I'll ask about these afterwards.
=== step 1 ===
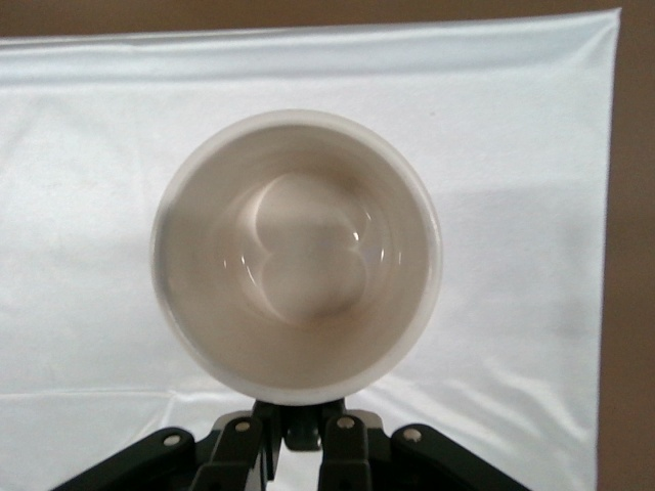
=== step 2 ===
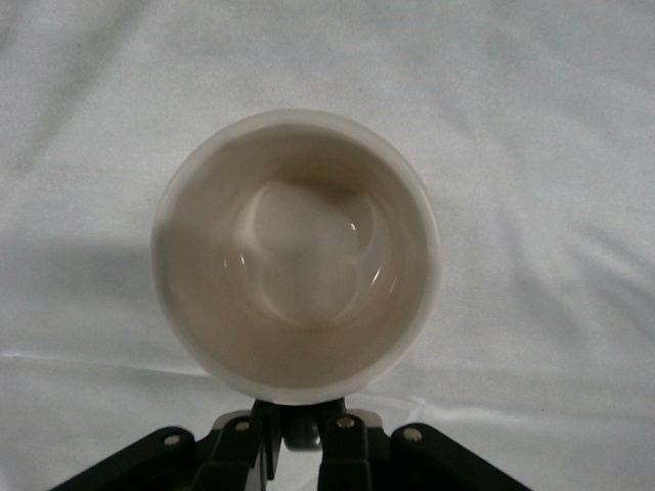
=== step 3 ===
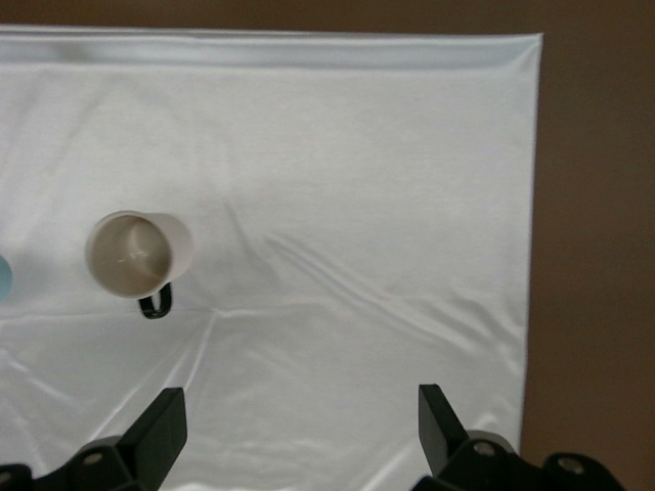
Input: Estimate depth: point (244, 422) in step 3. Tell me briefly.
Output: 19.3 inches or so.
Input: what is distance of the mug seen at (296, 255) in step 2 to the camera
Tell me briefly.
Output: Roughly 7.8 inches from the viewpoint.
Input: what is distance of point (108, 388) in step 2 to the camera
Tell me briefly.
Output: Close to 9.5 inches.
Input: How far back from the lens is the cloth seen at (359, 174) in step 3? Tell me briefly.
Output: 18.0 inches from the camera.
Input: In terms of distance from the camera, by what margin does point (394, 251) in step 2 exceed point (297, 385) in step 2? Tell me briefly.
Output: By about 2.4 inches.
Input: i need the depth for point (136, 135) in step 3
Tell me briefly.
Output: 17.6 inches or so.
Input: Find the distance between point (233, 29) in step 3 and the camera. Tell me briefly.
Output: I'd say 17.1 inches.
